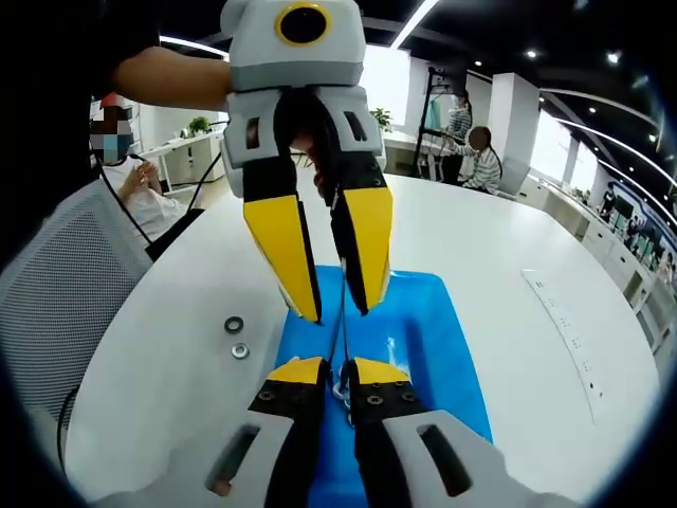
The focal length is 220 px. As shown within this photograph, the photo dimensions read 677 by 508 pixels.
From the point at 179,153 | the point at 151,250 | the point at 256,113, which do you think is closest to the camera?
the point at 256,113

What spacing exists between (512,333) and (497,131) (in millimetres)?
4247

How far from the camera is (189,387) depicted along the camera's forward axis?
126 millimetres

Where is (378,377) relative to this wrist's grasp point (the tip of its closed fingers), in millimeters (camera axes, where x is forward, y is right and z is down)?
(-39, 13, -10)

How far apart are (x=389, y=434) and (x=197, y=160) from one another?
12.290 ft

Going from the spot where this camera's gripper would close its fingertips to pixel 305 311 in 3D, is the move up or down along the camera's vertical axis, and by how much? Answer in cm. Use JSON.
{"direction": "up", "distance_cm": 4.3}

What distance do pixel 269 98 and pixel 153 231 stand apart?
832 millimetres

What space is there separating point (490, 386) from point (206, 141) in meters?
3.628

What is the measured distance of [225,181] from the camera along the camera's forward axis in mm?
2818

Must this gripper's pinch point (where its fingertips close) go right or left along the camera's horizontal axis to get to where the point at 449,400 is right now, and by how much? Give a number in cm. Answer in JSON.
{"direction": "right", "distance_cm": 7.1}

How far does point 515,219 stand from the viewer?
0.490 meters

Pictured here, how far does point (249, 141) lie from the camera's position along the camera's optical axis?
0.088 meters

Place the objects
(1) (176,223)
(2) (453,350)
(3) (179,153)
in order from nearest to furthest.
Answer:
(2) (453,350)
(1) (176,223)
(3) (179,153)

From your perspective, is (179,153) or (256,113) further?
(179,153)

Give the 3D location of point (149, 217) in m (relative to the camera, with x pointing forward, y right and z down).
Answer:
(0.599, -0.712, -0.154)

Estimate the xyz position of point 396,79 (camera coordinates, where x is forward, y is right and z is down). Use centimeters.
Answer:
(301.6, 102.1, -325.7)

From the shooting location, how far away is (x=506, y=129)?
2485mm

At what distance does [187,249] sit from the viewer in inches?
10.67

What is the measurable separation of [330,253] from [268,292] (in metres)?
0.100

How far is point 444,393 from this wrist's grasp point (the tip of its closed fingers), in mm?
79

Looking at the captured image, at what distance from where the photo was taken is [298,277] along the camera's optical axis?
77mm

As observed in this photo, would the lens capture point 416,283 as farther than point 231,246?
No

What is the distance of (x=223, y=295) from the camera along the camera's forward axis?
8.37 inches

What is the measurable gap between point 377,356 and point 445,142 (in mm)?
2206

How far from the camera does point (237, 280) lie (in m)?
0.233

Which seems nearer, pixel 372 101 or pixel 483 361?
pixel 483 361

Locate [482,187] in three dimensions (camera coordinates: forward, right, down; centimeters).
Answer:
(161.9, 126.6, -62.8)
